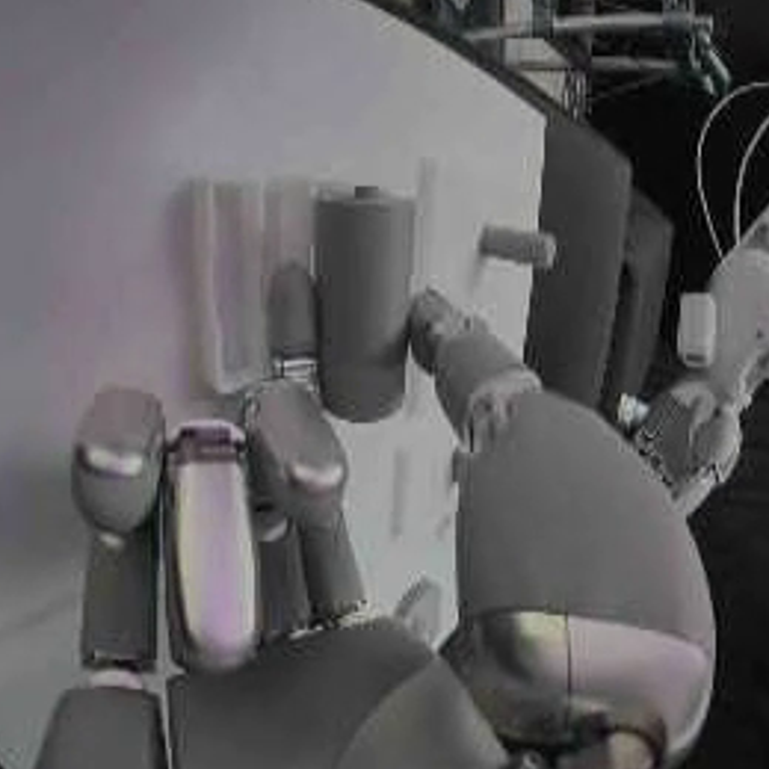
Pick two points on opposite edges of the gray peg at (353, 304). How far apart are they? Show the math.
Real span ≈ 2.8 cm
Edge pixels: (317, 304), (409, 304)
Span in pixels = 409 - 317 = 92 px
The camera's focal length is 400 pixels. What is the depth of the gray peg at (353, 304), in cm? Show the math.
Depth = focal length * real span / span in pixels = 400 * 2.8 / 92 = 12.2 cm
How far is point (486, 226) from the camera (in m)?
0.233
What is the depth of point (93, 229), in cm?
9.4
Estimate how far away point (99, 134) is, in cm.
8.8
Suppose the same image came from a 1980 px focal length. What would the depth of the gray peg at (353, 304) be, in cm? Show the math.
Depth = focal length * real span / span in pixels = 1980 * 2.8 / 92 = 60.3 cm
